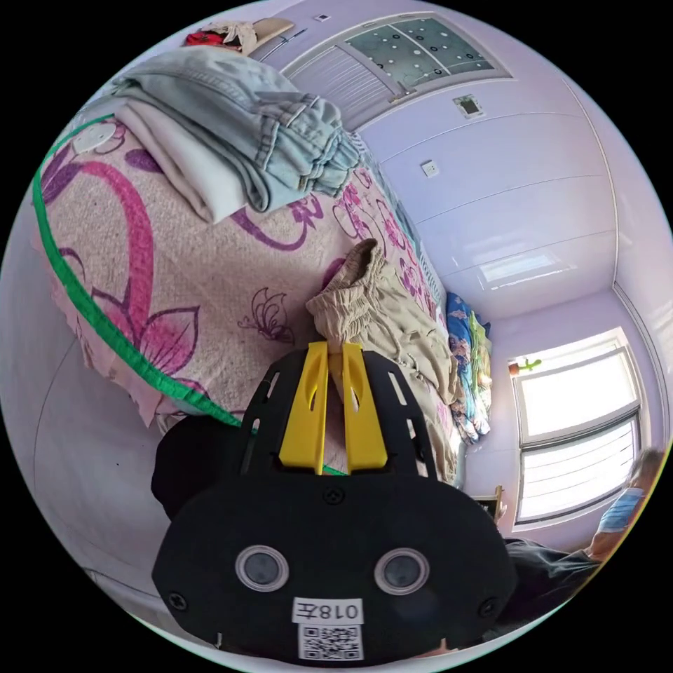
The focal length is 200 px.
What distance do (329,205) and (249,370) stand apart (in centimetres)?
39.0

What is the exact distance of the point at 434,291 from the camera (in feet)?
4.493

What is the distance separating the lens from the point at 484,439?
1310 mm

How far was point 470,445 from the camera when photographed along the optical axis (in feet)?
4.293

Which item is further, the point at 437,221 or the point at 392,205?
the point at 437,221

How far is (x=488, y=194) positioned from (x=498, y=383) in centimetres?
163.7

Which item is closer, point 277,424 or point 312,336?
point 277,424

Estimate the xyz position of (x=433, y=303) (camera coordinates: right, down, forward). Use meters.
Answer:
(0.531, -0.219, 1.017)

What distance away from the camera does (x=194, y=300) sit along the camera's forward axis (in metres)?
0.140

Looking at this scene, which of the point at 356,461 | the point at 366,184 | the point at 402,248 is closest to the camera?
the point at 356,461

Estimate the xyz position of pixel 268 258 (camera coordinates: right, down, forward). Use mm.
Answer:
(-79, -95, 204)

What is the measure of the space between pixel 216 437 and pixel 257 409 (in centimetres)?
15.2

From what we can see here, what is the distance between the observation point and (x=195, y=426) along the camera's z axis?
0.174 metres

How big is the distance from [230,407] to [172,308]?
4.24 inches

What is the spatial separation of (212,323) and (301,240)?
0.178 meters

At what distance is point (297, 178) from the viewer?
166 mm

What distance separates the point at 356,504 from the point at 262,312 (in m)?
0.185

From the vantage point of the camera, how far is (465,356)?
1195mm

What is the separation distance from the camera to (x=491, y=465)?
3.784 ft

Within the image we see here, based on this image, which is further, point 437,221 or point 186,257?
point 437,221

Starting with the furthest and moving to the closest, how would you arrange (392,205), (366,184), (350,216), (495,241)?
(495,241) → (392,205) → (366,184) → (350,216)

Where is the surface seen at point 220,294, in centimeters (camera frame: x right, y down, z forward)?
(-10.8, -4.4, 15.8)

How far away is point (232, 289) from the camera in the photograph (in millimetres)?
167
